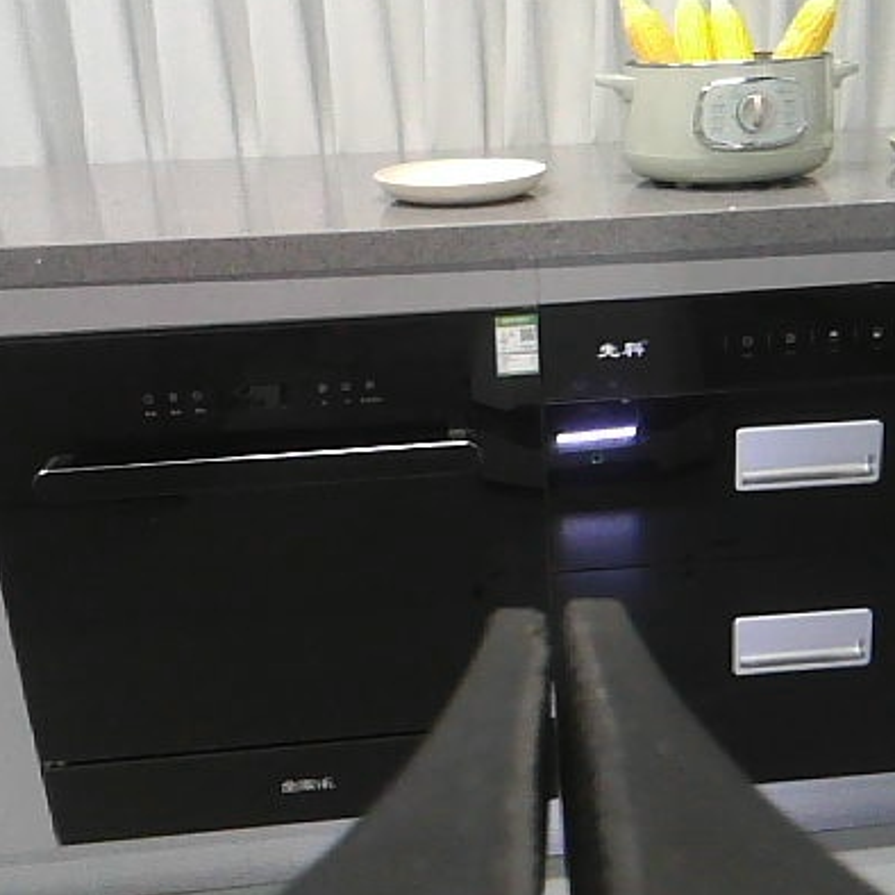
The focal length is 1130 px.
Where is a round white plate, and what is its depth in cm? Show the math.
Pixel: (407, 185)
Opposite edges: (380, 181), (534, 181)
Span in pixels = 534 - 380 = 154 px
True span: about 16.7 cm
Distance from the camera = focal length * true span / span in pixels = 1130 * 16.7 / 154 = 122.5 cm
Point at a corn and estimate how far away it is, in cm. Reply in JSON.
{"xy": [812, 26], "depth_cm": 126.4}
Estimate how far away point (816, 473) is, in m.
1.258
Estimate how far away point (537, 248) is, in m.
1.135
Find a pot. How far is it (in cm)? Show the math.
Pixel: (746, 121)
Opposite edges: (726, 61), (733, 183)
Span in pixels = sqrt((733 - 726)^2 + (183 - 61)^2) = 122 px
True span: about 12.7 cm
Distance from the camera = focal length * true span / span in pixels = 1130 * 12.7 / 122 = 117.6 cm
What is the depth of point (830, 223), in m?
1.149
